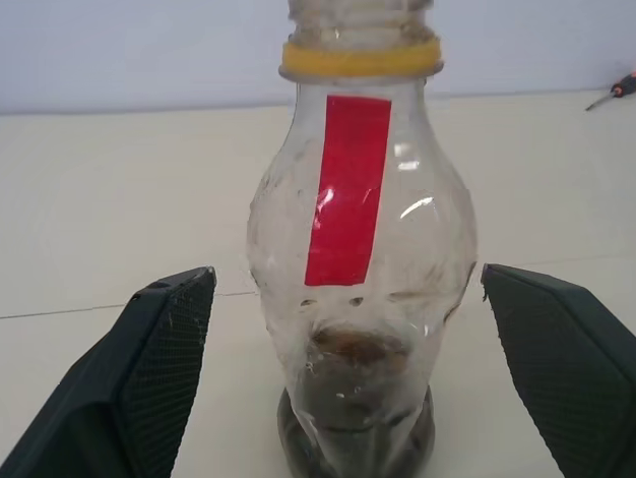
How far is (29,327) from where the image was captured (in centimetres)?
22.9

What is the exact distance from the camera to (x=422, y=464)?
0.15 m

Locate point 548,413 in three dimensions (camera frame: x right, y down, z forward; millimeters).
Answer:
(43, 33, 74)

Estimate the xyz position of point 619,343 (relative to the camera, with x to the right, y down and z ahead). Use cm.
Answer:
(4.8, 1.7, 6.2)

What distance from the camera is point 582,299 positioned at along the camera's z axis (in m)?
0.07

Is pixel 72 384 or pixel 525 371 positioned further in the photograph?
pixel 525 371

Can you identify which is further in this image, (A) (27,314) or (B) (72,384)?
(A) (27,314)

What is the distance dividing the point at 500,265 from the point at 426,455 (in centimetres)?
9.6

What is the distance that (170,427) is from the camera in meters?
0.07

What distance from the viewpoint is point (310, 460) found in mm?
148

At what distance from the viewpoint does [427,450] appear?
154 mm

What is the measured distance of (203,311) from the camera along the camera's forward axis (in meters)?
0.10

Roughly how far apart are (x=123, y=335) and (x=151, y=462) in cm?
2.1

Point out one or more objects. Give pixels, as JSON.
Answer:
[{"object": "little dark drink", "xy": [353, 425]}]

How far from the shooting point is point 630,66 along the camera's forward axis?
0.60 m
